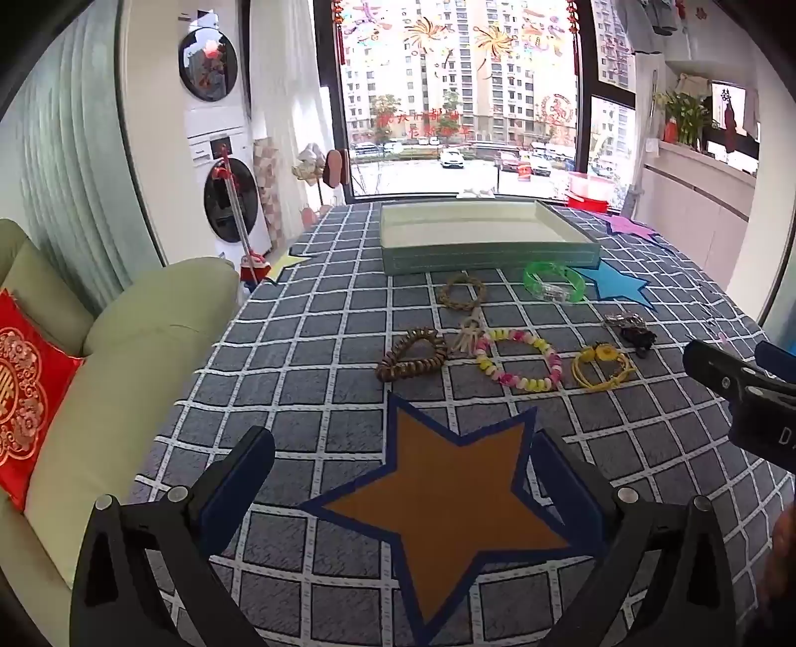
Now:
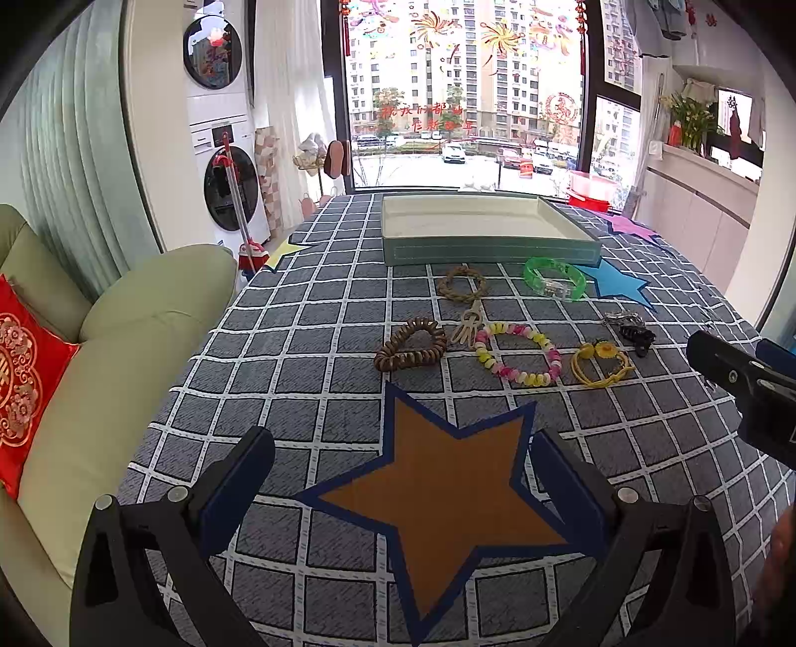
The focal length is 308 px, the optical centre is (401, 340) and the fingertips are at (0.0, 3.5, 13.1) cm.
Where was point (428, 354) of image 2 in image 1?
[428, 363]
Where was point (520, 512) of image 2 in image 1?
[522, 517]
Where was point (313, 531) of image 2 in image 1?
[319, 540]
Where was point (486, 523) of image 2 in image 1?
[489, 529]
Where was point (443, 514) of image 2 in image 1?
[445, 521]
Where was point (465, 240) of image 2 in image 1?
[464, 247]
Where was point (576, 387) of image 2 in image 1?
[578, 391]
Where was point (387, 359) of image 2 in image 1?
[388, 369]
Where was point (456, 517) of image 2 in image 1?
[459, 523]
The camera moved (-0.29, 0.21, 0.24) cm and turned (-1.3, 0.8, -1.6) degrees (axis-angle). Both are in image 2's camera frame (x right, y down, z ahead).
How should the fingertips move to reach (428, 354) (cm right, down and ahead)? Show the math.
In image 1: (428, 363)
Lens distortion: small
Corrected for the turn = (428, 363) rotated by (1.3, -0.8, 1.6) degrees = (423, 357)
Disparity in x = 423 - 428 = -5 px, too small to triangulate
Depth ≈ 22.3 cm
Right of the camera = (x - centre x) × depth / focal length = (428 - 401) × 22.3 / 308 = 2.0 cm
Down from the camera = (y - centre y) × depth / focal length = (354 - 340) × 22.3 / 308 = 1.0 cm
From the fingertips = (right, down, depth) - fingertips = (2.0, 1.0, 22.3) - (0.0, 3.5, 13.1) = (2.0, -2.5, 9.2) cm
Between the fingers? no
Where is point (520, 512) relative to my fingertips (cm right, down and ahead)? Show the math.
In image 1: (522, 517)
Lens distortion: too large to triangulate
Depth ≈ 13.9 cm
Right of the camera ≈ 6.5 cm
Down from the camera ≈ 9.3 cm
From the fingertips = (right, down, depth) - fingertips = (6.5, 9.3, 13.9) - (0.0, 3.5, 13.1) = (6.5, 5.8, 0.8) cm
Between the fingers? no
